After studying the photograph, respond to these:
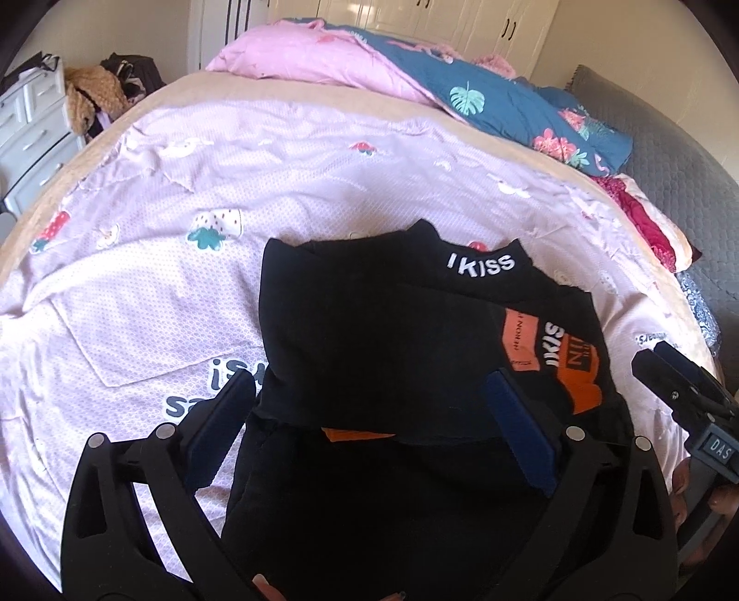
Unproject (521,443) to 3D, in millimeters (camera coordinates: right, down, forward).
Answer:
(49, 48, 73)

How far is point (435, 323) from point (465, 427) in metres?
0.093

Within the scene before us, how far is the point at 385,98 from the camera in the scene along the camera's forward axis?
734 millimetres

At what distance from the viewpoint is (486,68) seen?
89.6cm

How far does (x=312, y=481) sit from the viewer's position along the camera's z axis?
0.146 meters

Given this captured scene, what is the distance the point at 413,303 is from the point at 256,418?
0.160 metres

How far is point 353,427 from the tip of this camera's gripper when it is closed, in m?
0.066

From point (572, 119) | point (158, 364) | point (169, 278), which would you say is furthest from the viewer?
point (572, 119)

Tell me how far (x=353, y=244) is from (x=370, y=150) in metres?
0.208

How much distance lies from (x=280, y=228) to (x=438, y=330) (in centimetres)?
18.3

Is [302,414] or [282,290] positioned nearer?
[302,414]

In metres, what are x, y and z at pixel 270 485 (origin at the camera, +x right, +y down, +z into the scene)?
(-0.060, 0.116, 0.137)

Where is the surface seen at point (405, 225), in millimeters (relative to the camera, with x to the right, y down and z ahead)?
(43, -81, 324)

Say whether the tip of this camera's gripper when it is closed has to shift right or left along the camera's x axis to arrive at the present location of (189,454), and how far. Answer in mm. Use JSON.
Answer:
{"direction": "left", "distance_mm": 49}

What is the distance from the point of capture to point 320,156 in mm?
371

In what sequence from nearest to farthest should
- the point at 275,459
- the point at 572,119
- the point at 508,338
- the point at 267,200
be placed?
the point at 275,459 → the point at 508,338 → the point at 267,200 → the point at 572,119

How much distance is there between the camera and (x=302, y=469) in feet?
0.490

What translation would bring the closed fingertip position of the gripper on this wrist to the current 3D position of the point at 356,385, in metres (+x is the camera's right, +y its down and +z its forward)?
(-0.009, 0.028, 0.061)

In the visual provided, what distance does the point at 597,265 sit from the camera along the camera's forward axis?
401 mm

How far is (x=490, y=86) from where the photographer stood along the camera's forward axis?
2.208 feet

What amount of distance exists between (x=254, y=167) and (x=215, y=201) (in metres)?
0.092

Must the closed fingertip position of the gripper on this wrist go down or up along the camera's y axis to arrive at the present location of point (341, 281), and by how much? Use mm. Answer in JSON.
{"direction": "up", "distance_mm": 46}

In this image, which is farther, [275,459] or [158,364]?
[158,364]

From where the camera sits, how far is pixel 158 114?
345 mm

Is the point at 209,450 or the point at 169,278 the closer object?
the point at 209,450

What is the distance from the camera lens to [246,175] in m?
0.317

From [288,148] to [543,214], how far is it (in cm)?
44.8
